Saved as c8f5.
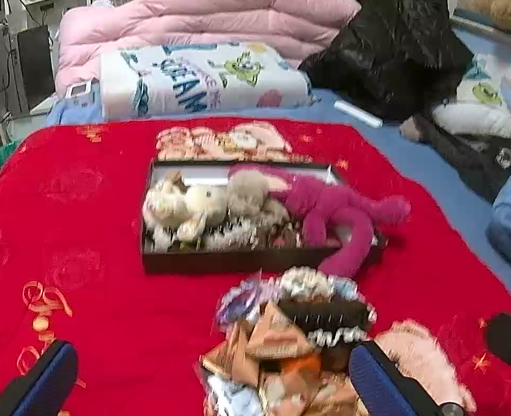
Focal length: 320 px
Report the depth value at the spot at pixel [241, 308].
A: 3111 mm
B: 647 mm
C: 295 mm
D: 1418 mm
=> C
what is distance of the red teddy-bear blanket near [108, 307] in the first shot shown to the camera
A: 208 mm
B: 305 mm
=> B
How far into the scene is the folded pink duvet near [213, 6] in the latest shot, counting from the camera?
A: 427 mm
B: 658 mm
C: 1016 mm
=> C
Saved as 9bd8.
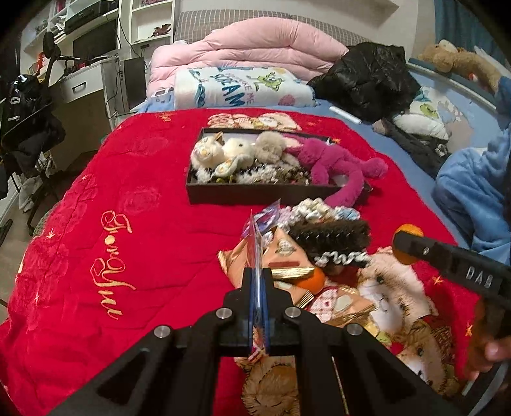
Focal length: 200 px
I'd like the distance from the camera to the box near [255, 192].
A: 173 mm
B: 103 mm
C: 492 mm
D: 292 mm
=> D
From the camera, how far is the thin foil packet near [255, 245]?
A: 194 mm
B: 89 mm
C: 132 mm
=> C
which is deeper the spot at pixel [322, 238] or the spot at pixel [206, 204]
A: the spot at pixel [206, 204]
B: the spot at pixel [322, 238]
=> A
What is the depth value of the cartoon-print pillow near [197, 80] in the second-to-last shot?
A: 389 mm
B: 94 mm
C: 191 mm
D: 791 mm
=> D
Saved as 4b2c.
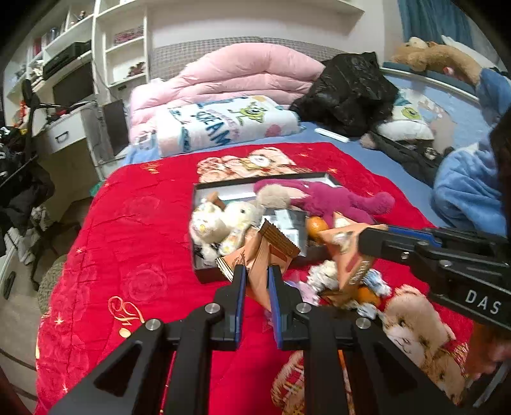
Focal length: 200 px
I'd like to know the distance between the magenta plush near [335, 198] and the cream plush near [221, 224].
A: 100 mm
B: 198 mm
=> B
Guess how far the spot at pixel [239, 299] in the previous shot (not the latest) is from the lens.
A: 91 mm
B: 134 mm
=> A
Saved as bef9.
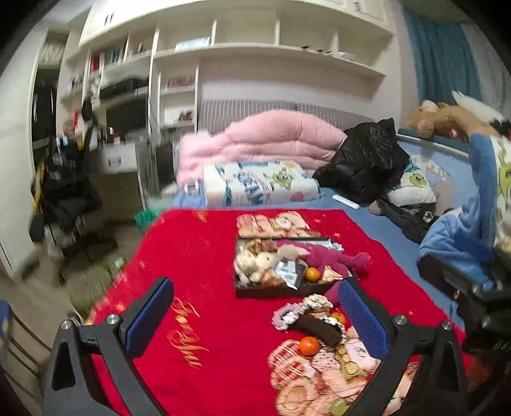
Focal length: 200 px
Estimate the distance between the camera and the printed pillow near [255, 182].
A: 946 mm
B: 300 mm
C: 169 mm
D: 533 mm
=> A
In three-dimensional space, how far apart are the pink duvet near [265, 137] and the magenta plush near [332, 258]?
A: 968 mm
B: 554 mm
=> A
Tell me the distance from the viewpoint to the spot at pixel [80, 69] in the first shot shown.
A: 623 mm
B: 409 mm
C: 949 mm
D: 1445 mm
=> C
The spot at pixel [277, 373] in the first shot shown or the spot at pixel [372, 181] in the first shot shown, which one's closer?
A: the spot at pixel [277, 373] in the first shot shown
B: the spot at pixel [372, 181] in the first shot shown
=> A
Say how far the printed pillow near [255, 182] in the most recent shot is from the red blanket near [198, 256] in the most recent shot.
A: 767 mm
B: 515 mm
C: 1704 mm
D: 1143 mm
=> B
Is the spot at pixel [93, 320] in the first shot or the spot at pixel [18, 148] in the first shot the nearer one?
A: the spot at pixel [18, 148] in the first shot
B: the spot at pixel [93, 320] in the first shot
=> B
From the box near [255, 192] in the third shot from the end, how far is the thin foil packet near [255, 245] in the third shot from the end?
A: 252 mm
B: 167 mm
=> B
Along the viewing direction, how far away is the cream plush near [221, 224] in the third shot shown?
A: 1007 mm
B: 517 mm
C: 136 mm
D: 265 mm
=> D
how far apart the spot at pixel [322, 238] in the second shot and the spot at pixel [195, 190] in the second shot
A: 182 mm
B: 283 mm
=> A
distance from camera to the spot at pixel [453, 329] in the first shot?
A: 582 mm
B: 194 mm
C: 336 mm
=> C
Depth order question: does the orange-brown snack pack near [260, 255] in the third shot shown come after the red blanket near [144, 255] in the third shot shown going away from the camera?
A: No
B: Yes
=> A
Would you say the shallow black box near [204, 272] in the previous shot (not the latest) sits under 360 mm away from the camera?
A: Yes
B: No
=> A
